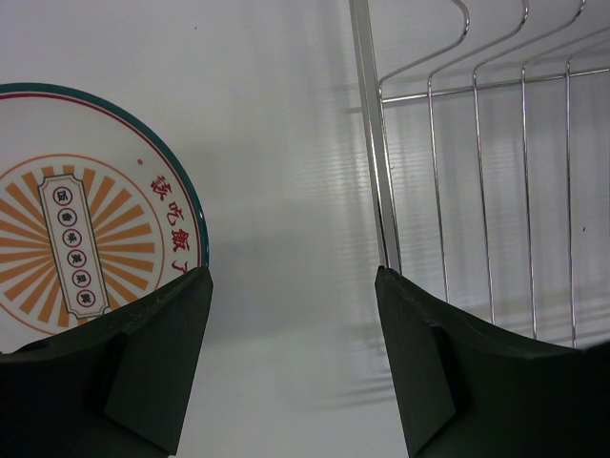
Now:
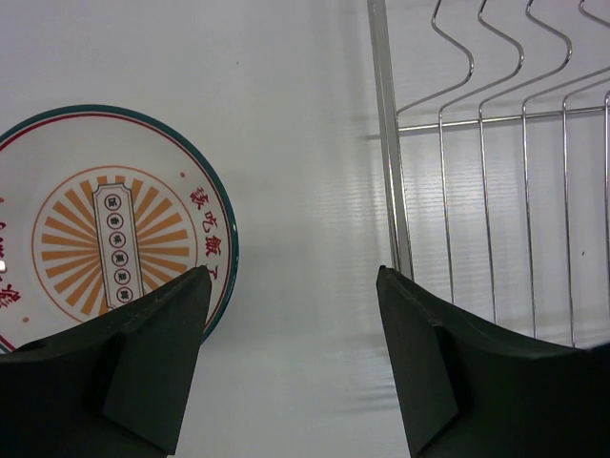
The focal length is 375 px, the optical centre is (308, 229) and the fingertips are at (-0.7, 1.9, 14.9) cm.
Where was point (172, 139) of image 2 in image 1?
[123, 121]
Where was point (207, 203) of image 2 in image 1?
[170, 193]
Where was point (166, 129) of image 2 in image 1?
[115, 109]
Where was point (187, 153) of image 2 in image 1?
[142, 136]
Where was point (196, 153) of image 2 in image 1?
[153, 136]
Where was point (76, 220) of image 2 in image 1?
[22, 218]
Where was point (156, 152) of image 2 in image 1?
[107, 136]
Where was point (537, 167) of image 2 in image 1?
[536, 137]
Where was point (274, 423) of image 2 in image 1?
[262, 422]
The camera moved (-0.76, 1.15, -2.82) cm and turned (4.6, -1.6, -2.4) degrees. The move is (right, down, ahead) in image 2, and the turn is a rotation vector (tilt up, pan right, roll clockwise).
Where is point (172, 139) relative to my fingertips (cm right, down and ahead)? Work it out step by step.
Match in image 1: (123, 121)
Lens distortion: small
Corrected for the turn = (123, 121) rotated by (-4.6, 1.6, 2.4) degrees = (143, 147)
Shift in x = 143 - 172 = -29 px
Pixels from centre = 143 - 308 = -165 px
Depth = (focal length * move right - pixels from centre * move ahead) / shift = (375 * (-0.76) - (-165) * (-2.82)) / (-29) = (-285 - 465.3) / (-29) = -750.3 / (-29) = 25.9 cm
Right of the camera = (x - centre x) * depth / focal length = (172 - 308) * 25.9 / 375 = -9.4 cm
Down from the camera = (y - centre y) * depth / focal length = (139 - 229) * 25.9 / 375 = -6.2 cm
From the fingertips = (right, down, depth) - fingertips = (-9.4, -6.2, 25.9) - (-0.7, 1.9, 14.9) = (-8.7, -8.1, 11.0) cm
Between the fingers? no
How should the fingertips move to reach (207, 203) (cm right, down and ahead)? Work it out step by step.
Match in image 1: (170, 193)
Lens distortion: small
Corrected for the turn = (170, 193) rotated by (-4.6, 1.6, 2.4) degrees = (183, 218)
Shift in x = 183 - 207 = -24 px
Pixels from centre = 183 - 308 = -125 px
Depth = (focal length * move right - pixels from centre * move ahead) / shift = (375 * (-0.76) - (-125) * (-2.82)) / (-24) = (-285 - 352.5) / (-24) = -637.5 / (-24) = 26.6 cm
Right of the camera = (x - centre x) * depth / focal length = (207 - 308) * 26.6 / 375 = -7.2 cm
Down from the camera = (y - centre y) * depth / focal length = (203 - 229) * 26.6 / 375 = -1.8 cm
From the fingertips = (right, down, depth) - fingertips = (-7.2, -1.8, 26.6) - (-0.7, 1.9, 14.9) = (-6.5, -3.7, 11.7) cm
Between the fingers? no
